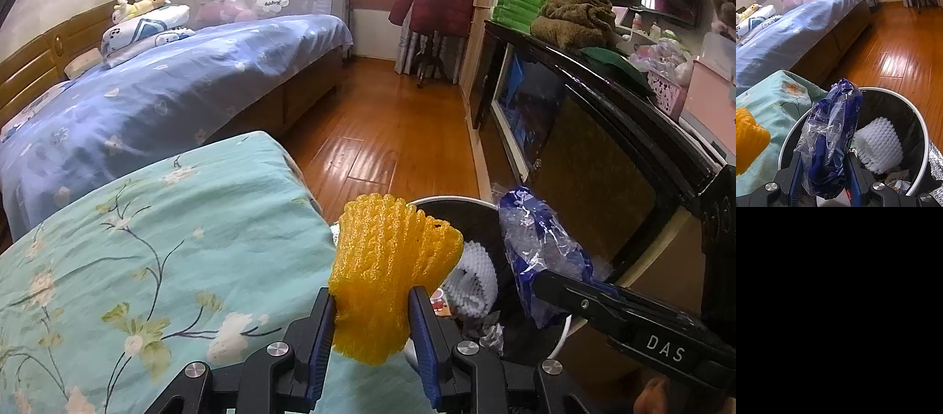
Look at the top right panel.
the crumpled blue plastic wrapper at 832,133 real width - 36 millimetres
the trash bin at 922,133/the crumpled blue plastic wrapper at 832,133 farther from lens - the trash bin
